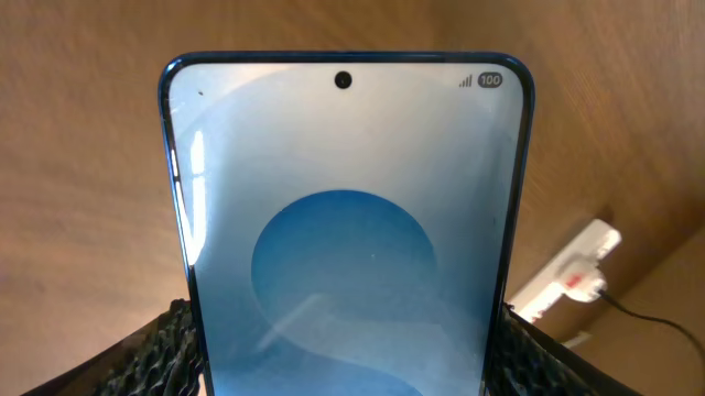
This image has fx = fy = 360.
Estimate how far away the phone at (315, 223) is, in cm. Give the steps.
True size: about 7.4 cm
Edge pixels: (179, 223), (514, 223)
Size in pixels = 514 - 179 = 335 px
Depth = focal length * true size / size in pixels = 360 * 7.4 / 335 = 8.0 cm
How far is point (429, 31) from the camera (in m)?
0.23
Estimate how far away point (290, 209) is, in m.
0.08
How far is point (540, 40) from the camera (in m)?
0.27
